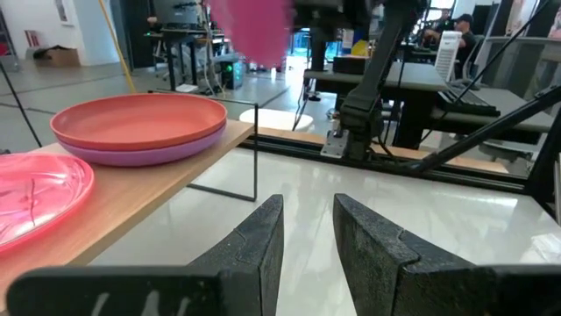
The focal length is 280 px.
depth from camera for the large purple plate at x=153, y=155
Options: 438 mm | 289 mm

289 mm

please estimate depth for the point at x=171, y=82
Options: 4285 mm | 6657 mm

4285 mm

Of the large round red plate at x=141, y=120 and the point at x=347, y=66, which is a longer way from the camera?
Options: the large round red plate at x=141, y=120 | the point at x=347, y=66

the point at x=347, y=66

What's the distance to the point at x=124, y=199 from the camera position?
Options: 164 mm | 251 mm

251 mm

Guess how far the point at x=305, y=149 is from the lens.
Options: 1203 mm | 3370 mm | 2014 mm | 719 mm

719 mm

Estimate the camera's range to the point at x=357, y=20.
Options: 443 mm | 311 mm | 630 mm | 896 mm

443 mm

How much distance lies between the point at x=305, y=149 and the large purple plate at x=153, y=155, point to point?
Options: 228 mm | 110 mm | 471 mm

471 mm

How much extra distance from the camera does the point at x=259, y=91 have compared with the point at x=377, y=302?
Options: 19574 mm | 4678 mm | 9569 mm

4678 mm

